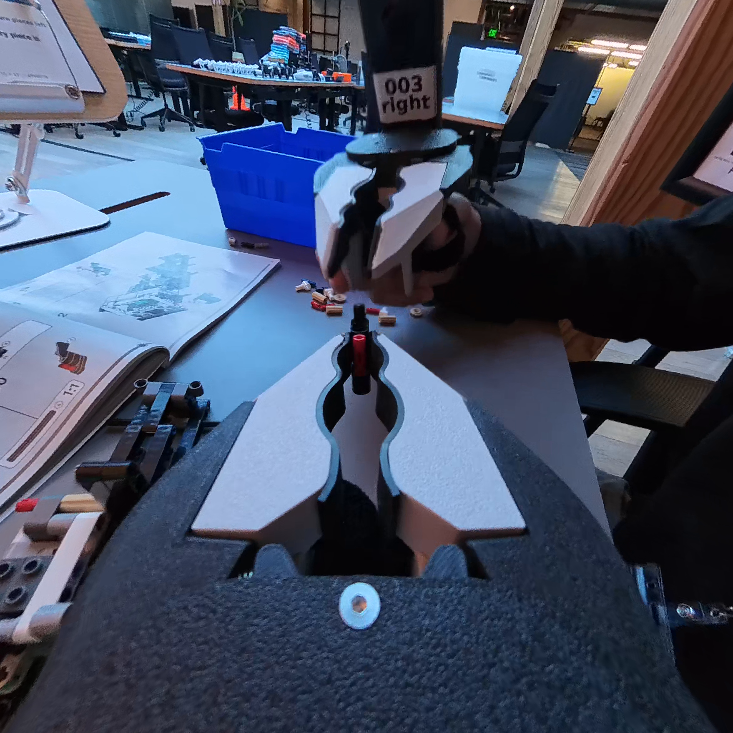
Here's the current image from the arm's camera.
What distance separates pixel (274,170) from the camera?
0.382 m
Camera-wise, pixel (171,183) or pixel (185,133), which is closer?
Pixel (171,183)
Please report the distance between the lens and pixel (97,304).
0.288 m
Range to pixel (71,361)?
0.211 m
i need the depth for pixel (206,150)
0.387 m
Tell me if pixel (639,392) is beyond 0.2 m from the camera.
Yes
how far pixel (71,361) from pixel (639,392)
0.503 m
